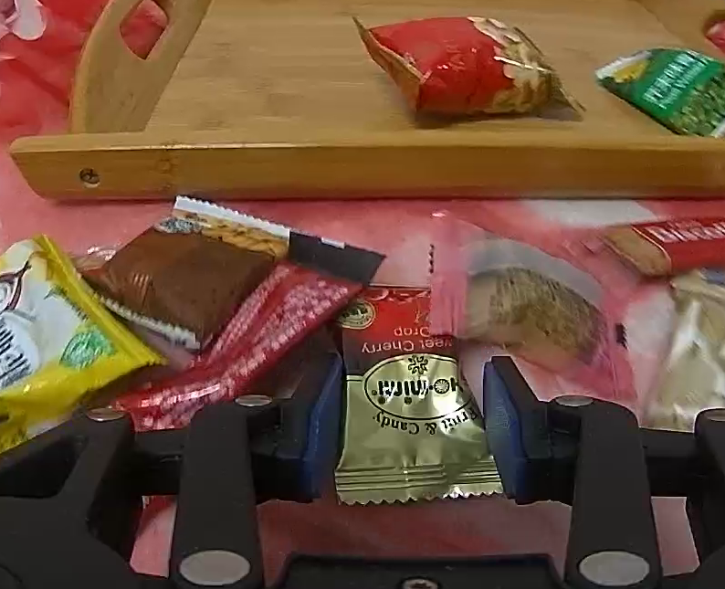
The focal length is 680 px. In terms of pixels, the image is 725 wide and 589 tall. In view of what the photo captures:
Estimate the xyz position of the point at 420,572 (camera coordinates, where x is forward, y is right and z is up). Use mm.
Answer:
(65, 5, -28)

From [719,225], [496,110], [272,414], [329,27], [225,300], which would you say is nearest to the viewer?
[272,414]

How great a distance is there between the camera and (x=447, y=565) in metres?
0.07

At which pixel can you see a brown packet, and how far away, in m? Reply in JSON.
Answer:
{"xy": [186, 283], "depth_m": 0.194}

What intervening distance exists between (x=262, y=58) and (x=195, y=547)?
0.29 m

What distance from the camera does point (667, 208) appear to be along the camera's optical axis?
0.806 feet

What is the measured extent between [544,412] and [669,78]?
0.23m

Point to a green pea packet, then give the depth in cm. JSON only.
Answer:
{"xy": [677, 92], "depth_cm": 27.0}

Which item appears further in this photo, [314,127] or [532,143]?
[314,127]

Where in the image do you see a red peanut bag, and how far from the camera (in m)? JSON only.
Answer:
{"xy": [469, 68], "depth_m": 0.248}

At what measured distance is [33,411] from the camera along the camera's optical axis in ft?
0.52

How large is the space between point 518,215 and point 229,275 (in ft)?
0.35

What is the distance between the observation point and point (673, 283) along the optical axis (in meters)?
0.21

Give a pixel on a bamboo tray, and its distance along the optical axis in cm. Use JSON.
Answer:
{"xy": [148, 165], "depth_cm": 23.0}

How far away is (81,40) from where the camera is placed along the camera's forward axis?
0.37m

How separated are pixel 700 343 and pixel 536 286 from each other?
54mm

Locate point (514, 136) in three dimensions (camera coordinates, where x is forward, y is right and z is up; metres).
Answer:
(0.231, 0.053, 0.055)

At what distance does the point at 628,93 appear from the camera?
0.29 m

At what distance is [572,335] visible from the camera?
0.18 meters

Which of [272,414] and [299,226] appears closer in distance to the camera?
[272,414]

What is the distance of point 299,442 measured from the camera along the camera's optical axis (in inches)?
4.16

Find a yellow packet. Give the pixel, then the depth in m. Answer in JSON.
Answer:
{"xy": [3, 352], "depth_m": 0.172}
